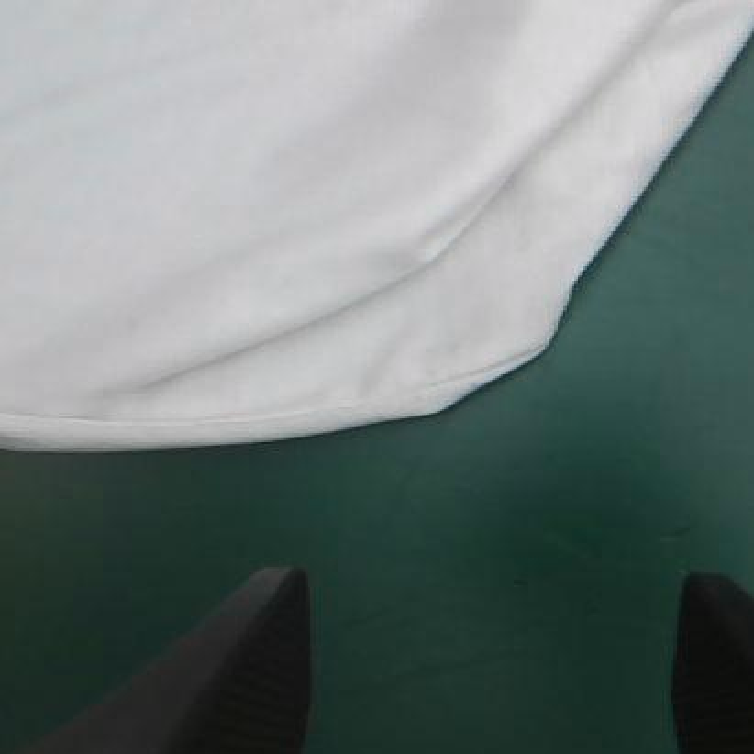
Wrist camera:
camera view, up or down, to get the fingers pointed at the white T-shirt seen at (197,221) Up.
lateral delta fingertips to the white T-shirt seen at (197,221) Left: 3.2 inches.
If we only count the gripper's forward direction, how far is the white T-shirt seen at (197,221) from the fingertips? 6.1 inches.
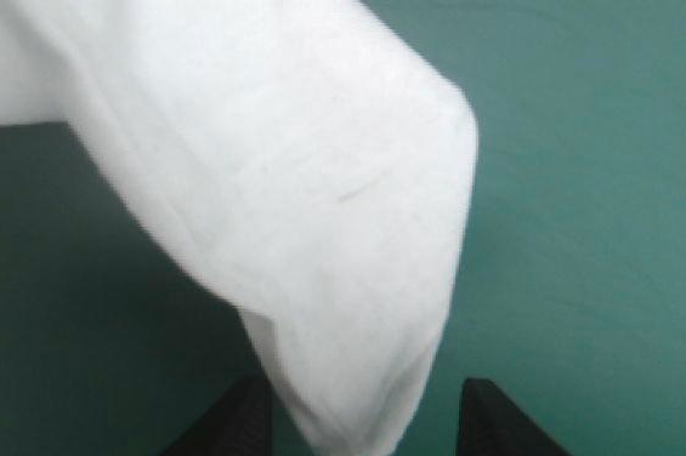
camera view, up or down, to get the fingers pointed at the cloth seen at (281,142) Up.
lateral delta fingertips to the cloth seen at (281,142) Left: 0.7 inches.
If we only count the gripper's forward direction, how far is the cloth seen at (281,142) from the fingertips? 0.8 inches.
